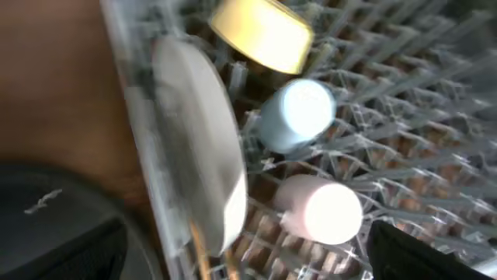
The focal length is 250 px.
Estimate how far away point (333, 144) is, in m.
0.32
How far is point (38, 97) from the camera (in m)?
0.33
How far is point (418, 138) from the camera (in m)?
0.36
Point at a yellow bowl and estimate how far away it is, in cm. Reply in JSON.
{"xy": [264, 35], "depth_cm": 25.1}
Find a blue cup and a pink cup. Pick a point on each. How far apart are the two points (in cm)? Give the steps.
Blue cup: pixel (299, 113), depth ≈ 24.5 cm
Pink cup: pixel (322, 210), depth ≈ 23.4 cm
Gap across the image ≈ 9.3 cm
Depth gap = 24.5 − 23.4 = 1.1 cm
Straight-line distance = √(gap across the image² + depth gap²) = √(9.3² + 1.1²) = 9.4 cm
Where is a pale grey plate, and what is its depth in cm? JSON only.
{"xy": [203, 148], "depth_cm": 15.8}
